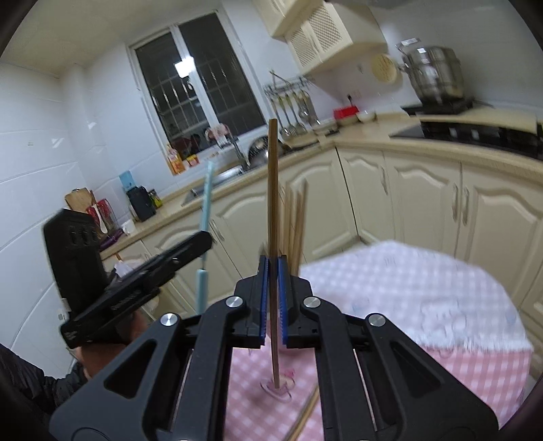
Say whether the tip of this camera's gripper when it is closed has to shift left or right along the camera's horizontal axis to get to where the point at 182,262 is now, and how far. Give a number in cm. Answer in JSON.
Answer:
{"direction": "left", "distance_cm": 7.5}

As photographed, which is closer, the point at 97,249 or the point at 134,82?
the point at 97,249

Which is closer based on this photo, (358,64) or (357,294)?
(357,294)

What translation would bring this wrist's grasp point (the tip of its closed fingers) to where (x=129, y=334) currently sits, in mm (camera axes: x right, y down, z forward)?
(-131, 77, 0)

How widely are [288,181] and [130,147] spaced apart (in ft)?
4.171

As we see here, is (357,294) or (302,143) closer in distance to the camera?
(357,294)

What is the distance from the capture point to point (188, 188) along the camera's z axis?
156.9 centimetres

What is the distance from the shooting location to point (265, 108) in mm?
1608

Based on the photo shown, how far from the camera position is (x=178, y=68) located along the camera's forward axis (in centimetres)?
133.8

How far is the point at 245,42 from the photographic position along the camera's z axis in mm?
1343

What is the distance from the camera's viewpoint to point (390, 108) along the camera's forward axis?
1220 millimetres

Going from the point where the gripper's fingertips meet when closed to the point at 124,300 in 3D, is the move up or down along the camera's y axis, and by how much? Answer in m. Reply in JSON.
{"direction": "down", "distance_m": 0.023}

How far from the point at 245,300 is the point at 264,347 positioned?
287 mm

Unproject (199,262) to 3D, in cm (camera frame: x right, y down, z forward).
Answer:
(-44.3, 31.8, 117.8)

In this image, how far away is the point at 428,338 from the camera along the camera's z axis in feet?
0.607

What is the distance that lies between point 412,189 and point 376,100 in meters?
0.947

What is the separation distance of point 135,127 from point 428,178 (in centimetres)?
188.0

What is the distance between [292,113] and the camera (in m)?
1.620

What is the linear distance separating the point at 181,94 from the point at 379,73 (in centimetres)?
153.2

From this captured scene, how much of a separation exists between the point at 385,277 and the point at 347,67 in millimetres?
1698

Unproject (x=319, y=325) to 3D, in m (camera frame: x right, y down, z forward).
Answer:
(0.017, 0.043, 0.068)

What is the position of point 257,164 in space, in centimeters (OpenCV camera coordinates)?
(-10.3, -28.0, 129.4)

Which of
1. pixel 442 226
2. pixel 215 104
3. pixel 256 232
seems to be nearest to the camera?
pixel 442 226

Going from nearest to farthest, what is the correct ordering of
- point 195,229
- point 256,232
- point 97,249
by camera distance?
point 97,249
point 195,229
point 256,232

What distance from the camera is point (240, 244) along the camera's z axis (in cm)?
121.3

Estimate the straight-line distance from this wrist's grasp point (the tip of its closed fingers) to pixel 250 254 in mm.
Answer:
1157

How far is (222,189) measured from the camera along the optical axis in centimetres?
109.9
